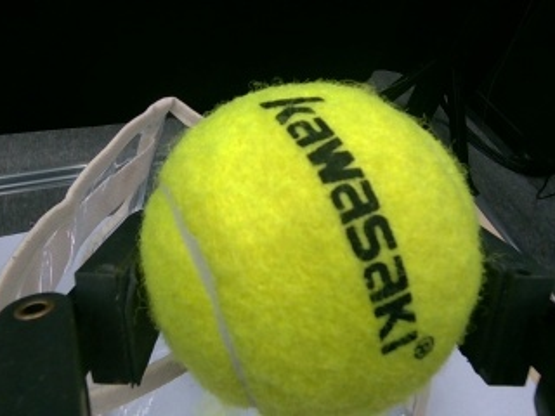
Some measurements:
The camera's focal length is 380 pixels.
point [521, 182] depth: 1.42 m.
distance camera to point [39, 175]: 1.20 m.
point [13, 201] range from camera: 1.13 m.
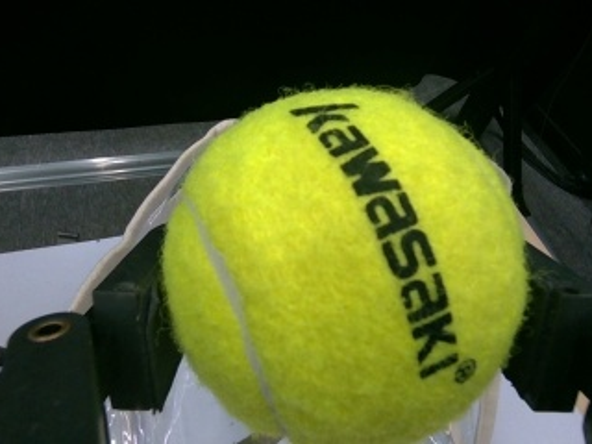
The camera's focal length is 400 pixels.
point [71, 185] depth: 1.19 m.
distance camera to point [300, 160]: 0.06 m.
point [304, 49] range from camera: 1.20 m.
